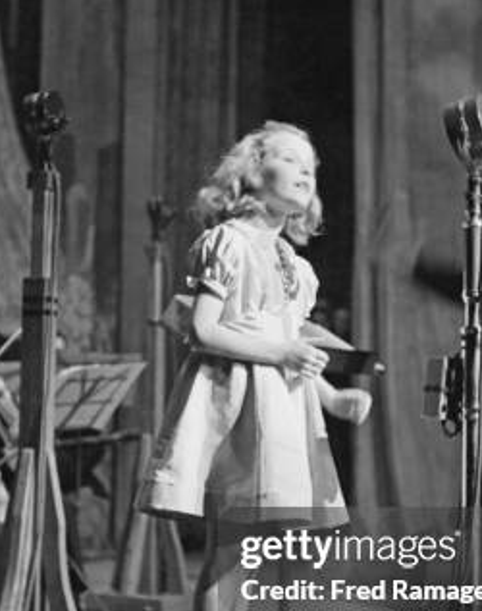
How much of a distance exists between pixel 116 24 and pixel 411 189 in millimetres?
3940

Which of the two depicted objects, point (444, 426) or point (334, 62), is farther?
point (334, 62)

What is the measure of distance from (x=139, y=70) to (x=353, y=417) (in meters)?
8.38

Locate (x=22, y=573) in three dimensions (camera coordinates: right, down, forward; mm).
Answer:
(-596, 730, 7719)

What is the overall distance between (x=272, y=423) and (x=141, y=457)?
20.0 feet

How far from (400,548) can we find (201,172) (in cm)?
678

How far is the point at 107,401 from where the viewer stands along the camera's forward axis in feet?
35.8

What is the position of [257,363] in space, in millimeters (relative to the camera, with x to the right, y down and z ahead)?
(35, 124, 6089)

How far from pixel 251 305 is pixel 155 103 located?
8.18 m

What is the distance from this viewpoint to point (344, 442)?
12.5 m

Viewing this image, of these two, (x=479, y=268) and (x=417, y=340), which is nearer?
(x=479, y=268)

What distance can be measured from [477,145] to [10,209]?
8.72 m

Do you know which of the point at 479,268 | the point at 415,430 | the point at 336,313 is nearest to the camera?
the point at 479,268

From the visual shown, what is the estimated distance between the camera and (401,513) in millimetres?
9691

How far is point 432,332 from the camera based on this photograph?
10587mm

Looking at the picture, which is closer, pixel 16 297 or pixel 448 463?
pixel 448 463

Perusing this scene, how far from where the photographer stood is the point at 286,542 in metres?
5.99

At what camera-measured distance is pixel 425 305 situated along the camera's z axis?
1069cm

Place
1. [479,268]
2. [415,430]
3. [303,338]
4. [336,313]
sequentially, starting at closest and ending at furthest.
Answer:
[479,268]
[303,338]
[415,430]
[336,313]

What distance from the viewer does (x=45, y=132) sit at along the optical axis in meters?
7.64

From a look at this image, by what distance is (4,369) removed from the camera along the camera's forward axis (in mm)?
11894

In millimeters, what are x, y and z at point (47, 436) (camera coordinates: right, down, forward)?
(-528, 357, 7728)

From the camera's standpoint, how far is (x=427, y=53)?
10595mm
